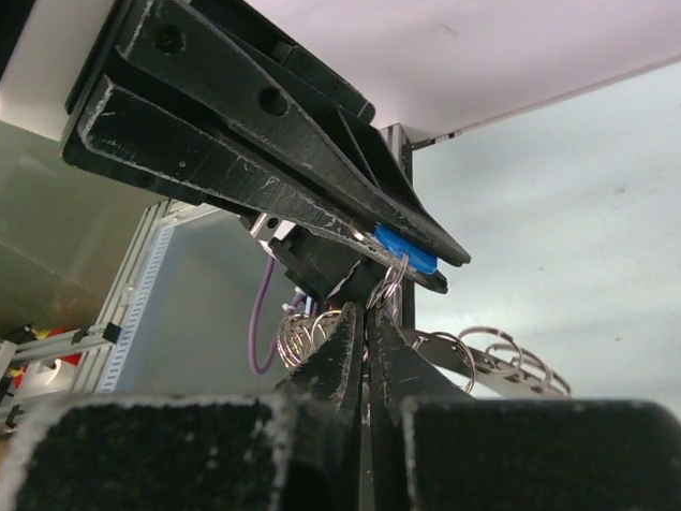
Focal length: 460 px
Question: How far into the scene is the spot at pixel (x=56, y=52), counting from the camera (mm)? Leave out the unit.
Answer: 140

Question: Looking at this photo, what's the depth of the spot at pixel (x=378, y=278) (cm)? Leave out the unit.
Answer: 54.6

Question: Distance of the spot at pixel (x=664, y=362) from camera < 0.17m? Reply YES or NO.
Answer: NO

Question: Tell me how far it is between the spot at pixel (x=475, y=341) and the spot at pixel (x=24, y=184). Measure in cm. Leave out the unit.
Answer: 155.1

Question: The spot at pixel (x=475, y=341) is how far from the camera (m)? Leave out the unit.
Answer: 0.465

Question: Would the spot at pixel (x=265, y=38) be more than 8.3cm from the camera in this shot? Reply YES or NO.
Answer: YES

